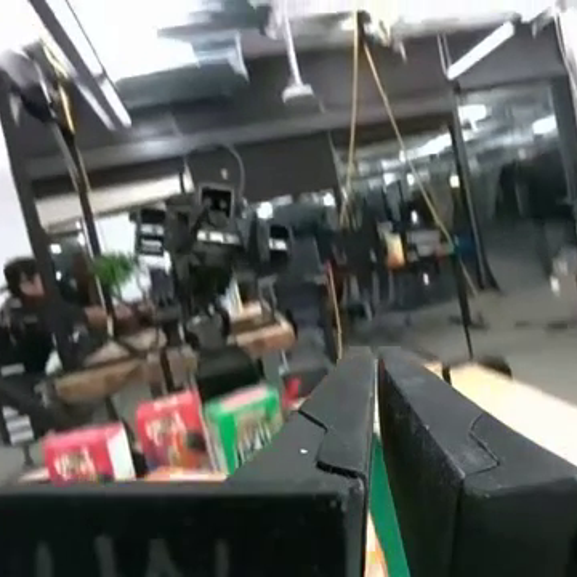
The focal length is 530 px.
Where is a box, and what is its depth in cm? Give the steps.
Pixel: (88, 455)
Edge pixels: (45, 461), (129, 450)
Apparent size = sqrt((129 - 45)**2 + (461 - 450)**2) = 85 px
Physical size ~ 8.5 cm
Depth = focal length * physical size / apparent size = 530 * 8.5 / 85 = 53.0 cm
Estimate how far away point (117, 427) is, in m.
0.567
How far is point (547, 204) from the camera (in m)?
4.630
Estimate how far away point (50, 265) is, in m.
2.773
